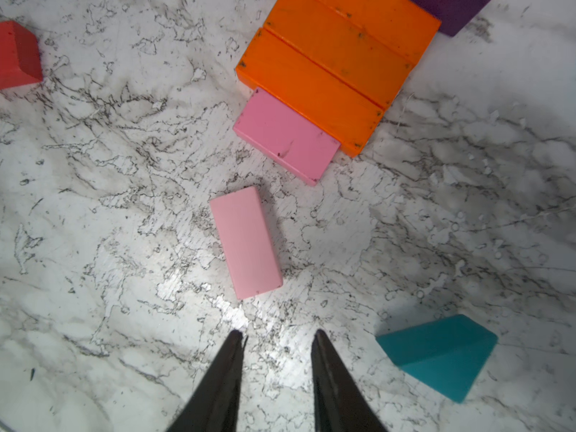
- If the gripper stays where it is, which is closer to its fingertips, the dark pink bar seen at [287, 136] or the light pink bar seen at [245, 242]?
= light pink bar
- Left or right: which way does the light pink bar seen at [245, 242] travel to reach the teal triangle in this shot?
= right
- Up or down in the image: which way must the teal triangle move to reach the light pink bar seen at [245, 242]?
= up
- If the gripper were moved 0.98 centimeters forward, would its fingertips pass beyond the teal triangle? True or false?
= False
